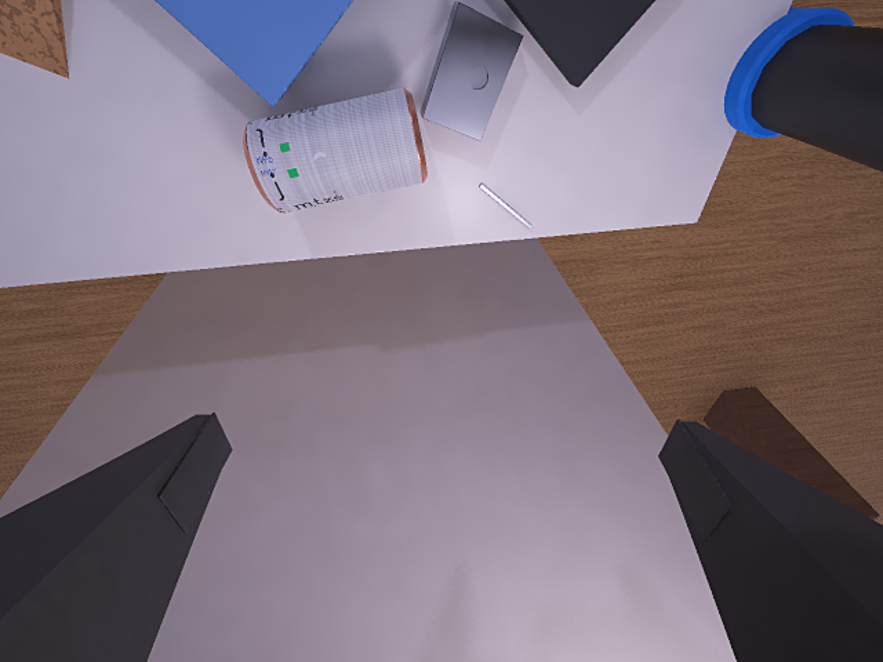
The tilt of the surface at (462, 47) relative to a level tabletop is 0 deg.
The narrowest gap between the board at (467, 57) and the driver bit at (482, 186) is 0.041m.
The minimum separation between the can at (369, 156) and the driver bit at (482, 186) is 0.060m.
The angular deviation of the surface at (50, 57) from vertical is 78 deg.
